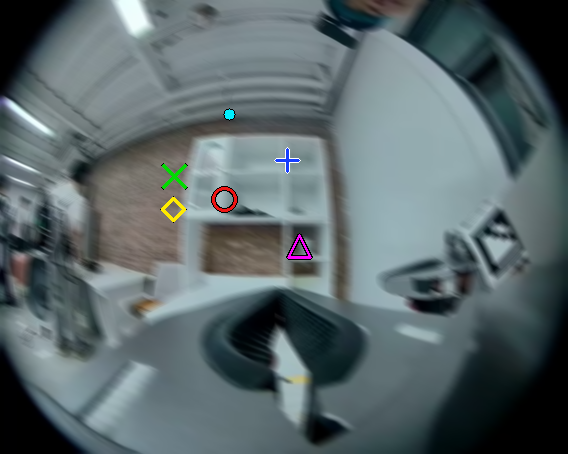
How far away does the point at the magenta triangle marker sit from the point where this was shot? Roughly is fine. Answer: It's about 116 centimeters away.
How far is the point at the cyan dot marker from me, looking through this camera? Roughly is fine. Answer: The camera is 133 centimeters from the point at the cyan dot marker.
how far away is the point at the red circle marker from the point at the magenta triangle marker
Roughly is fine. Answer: I get 72 centimeters.
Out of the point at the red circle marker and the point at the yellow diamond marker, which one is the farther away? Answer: I think the point at the yellow diamond marker.
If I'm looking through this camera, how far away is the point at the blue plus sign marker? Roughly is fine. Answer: Roughly 119 centimeters from the viewpoint.
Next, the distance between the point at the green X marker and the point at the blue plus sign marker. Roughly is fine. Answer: 124 centimeters
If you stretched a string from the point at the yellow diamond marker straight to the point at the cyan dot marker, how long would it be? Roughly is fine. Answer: Estimated: 133 centimeters.
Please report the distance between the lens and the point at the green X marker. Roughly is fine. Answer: The point at the green X marker sits about 118 centimeters away.
